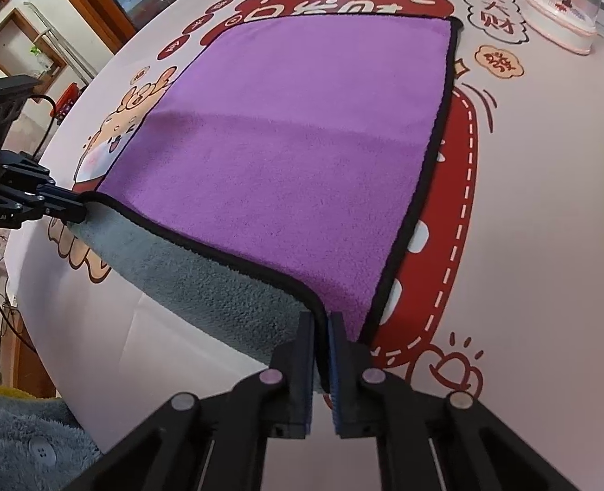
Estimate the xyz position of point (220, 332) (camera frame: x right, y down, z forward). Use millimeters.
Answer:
(-45, 48, 148)

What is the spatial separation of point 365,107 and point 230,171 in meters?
0.107

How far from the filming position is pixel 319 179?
17.1 cm

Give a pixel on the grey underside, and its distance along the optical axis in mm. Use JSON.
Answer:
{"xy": [207, 279], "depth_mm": 154}

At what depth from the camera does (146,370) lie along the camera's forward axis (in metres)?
0.167

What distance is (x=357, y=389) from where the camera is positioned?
72 millimetres

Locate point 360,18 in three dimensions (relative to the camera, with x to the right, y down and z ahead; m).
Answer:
(0.058, -0.242, 0.225)

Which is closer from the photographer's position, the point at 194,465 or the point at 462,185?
the point at 194,465

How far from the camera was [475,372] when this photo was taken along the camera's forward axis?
11.6cm

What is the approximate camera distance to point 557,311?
0.109m

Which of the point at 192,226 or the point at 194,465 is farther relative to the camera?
the point at 192,226

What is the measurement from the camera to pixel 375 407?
0.217ft

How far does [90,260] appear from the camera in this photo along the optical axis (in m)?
0.220

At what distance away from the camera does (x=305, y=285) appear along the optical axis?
13.9 cm

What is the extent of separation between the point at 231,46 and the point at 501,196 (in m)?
0.314

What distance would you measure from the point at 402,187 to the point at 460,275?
0.060 metres

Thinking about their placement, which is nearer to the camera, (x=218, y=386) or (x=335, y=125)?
(x=218, y=386)

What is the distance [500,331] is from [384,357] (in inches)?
2.57
